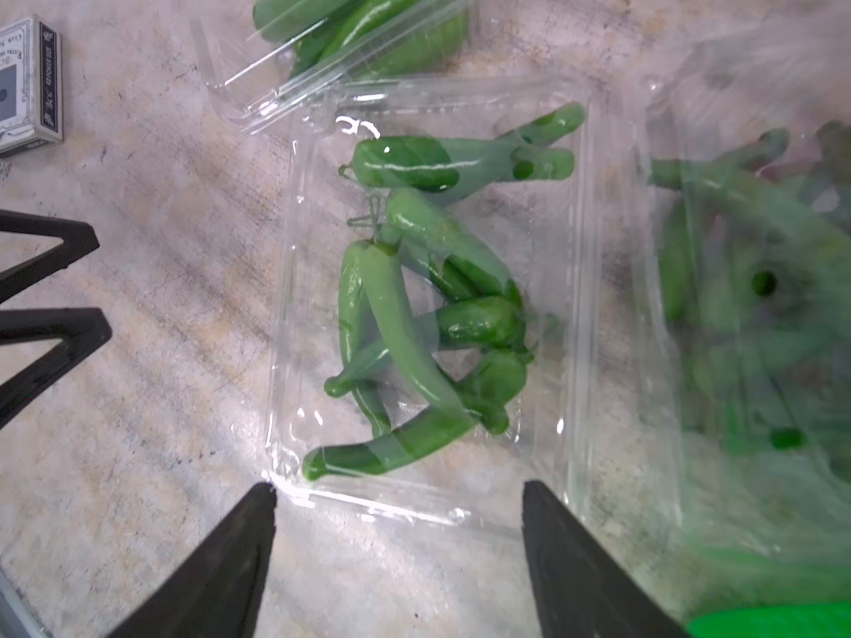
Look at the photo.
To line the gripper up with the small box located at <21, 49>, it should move 11 inches left and 5 inches up.
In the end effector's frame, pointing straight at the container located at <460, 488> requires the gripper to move down.
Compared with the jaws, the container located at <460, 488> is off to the right.
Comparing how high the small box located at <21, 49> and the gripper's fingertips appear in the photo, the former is higher.
